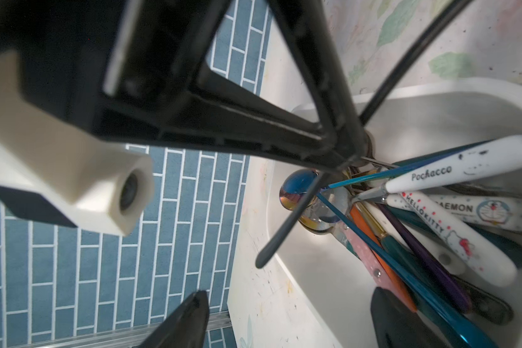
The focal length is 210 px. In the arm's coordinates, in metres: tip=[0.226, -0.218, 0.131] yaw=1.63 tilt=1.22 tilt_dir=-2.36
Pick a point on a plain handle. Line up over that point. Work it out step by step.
Plain handle: at (438, 267)
Where the gripper would land: (414, 276)
Gap right in the picture ≈ 0.013 m
Gap up in the picture ≈ 0.006 m
Picture right, in the arm's axes = (cos(yaw), sin(yaw)) = (cos(1.63), sin(1.63)) = (-0.059, 0.998)
Picture up, in the arm's axes = (-sin(yaw), cos(yaw)) = (-0.998, -0.059)
Move = gap right × picture right + gap up × picture up = 0.013 × (-0.059, 0.998) + 0.006 × (-0.998, -0.059) = (-0.007, 0.013) m
Goal = tip + move = (0.226, -0.218) + (-0.007, 0.013) = (0.219, -0.205) m
Length of the move = √((-0.007)² + 0.013²) = 0.015 m
Lined up before moving (within 0.02 m)? 0.015 < 0.02, so yes
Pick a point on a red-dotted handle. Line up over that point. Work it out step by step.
Red-dotted handle: at (451, 232)
Where the gripper would land: (414, 276)
Gap right in the picture ≈ 0.032 m
Gap up in the picture ≈ 0.024 m
Picture right, in the arm's axes = (cos(yaw), sin(yaw)) = (cos(1.63), sin(1.63)) = (-0.059, 0.998)
Picture up, in the arm's axes = (-sin(yaw), cos(yaw)) = (-0.998, -0.059)
Move = gap right × picture right + gap up × picture up = 0.032 × (-0.059, 0.998) + 0.024 × (-0.998, -0.059) = (-0.026, 0.031) m
Goal = tip + move = (0.226, -0.218) + (-0.026, 0.031) = (0.200, -0.187) m
Length of the move = √((-0.026)² + 0.031²) = 0.040 m
Lined up before moving (within 0.02 m)? 0.040 ≥ 0.02, so no
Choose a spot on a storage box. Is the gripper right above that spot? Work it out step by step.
Storage box: at (483, 85)
Where the gripper would land: (414, 276)
Gap right in the picture ≈ 0.068 m
Gap up in the picture ≈ 0.079 m
Picture right, in the arm's axes = (cos(yaw), sin(yaw)) = (cos(1.63), sin(1.63)) = (-0.059, 0.998)
Picture up, in the arm's axes = (-sin(yaw), cos(yaw)) = (-0.998, -0.059)
Move = gap right × picture right + gap up × picture up = 0.068 × (-0.059, 0.998) + 0.079 × (-0.998, -0.059) = (-0.083, 0.063) m
Goal = tip + move = (0.226, -0.218) + (-0.083, 0.063) = (0.143, -0.155) m
Length of the move = √((-0.083)² + 0.063²) = 0.104 m
Lined up (within 0.02 m)? 0.104 ≥ 0.02, so no
